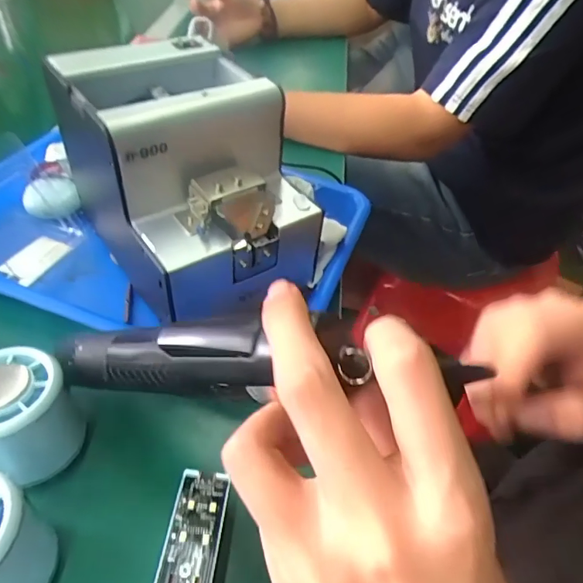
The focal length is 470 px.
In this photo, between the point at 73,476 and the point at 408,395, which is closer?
the point at 408,395

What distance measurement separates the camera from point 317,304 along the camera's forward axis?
0.375 m

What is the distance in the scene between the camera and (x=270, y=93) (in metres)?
0.316

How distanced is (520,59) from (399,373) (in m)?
0.486

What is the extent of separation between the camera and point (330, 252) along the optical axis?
390 mm

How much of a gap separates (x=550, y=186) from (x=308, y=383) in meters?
0.603

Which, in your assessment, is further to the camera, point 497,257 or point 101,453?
point 497,257

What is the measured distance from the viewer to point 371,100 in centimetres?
55.1

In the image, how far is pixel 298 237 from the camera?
0.341m

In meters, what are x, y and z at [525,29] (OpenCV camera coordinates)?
(0.238, -0.266, 0.478)

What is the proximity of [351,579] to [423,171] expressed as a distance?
0.606 meters

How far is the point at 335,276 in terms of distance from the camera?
381mm

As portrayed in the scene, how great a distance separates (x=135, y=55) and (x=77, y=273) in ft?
0.576

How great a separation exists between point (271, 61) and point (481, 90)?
18.48 inches

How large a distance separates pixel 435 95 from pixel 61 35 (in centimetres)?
107.0

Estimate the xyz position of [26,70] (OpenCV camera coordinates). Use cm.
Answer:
(-61.7, -51.4, 109.4)

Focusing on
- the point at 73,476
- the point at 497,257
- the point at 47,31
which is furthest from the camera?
the point at 47,31

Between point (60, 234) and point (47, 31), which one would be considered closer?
point (60, 234)

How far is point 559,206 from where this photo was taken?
63.7 centimetres

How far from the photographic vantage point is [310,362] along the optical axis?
15.2cm

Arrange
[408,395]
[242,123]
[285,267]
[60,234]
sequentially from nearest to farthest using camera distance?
[408,395]
[242,123]
[285,267]
[60,234]

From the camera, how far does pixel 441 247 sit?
715 millimetres

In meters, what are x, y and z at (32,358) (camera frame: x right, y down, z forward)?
(-0.145, 0.037, 0.263)
